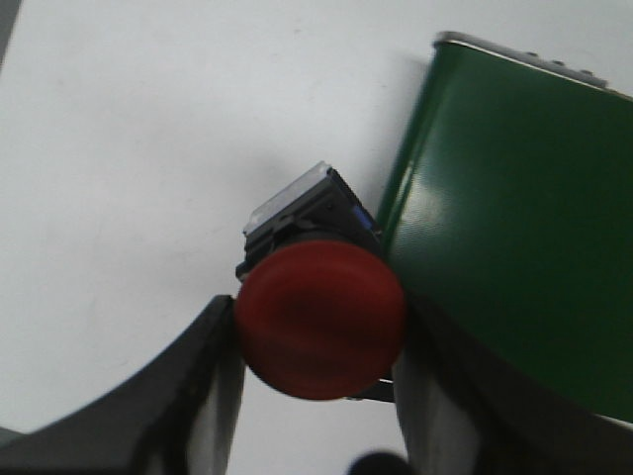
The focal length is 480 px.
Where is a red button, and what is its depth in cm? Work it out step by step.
Location: (321, 307)
Edges: (235, 320), (405, 320)
Apparent span = 405 − 235 = 170 px
Actual span ≈ 3.8 cm
Depth = focal length × actual span ÷ apparent span = 480 × 3.8 ÷ 170 = 10.7 cm
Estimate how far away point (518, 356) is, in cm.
24.1
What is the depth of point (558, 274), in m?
0.238
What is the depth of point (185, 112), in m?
0.295
